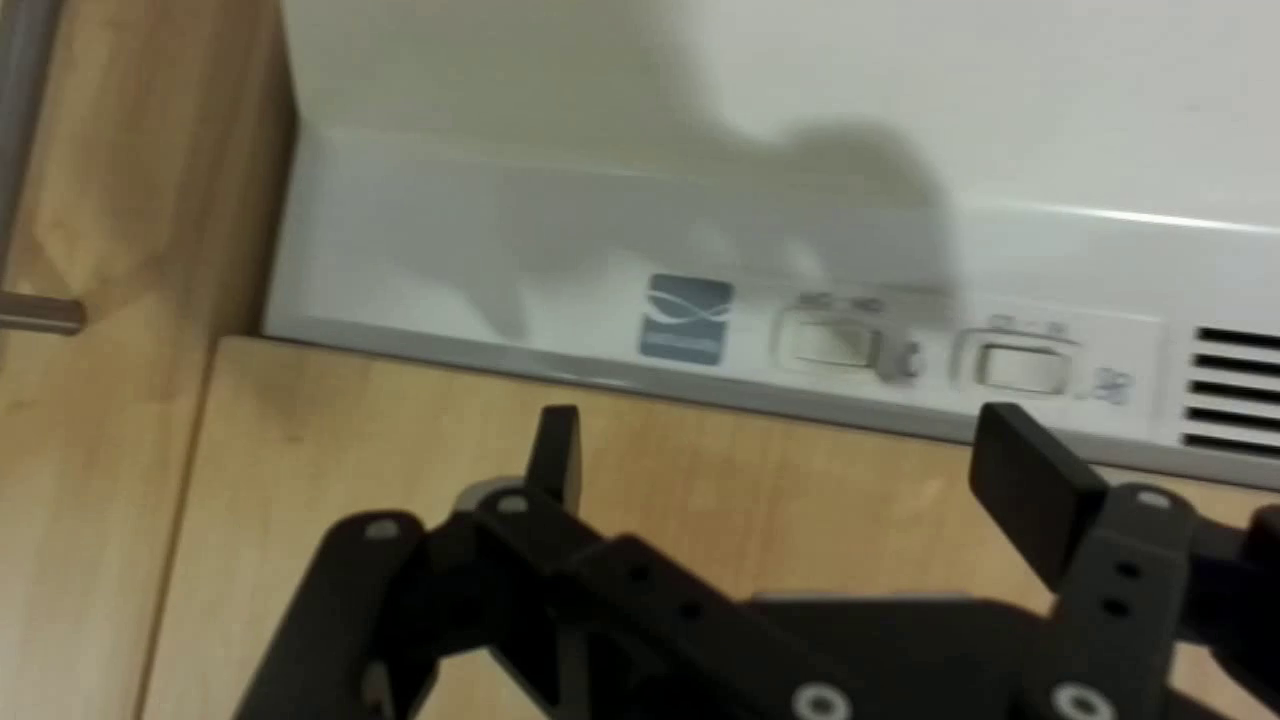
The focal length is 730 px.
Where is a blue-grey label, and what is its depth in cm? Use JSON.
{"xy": [687, 319], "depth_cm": 19.8}
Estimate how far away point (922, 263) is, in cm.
19.0
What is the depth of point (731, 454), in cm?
18.5
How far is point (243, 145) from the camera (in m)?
0.208
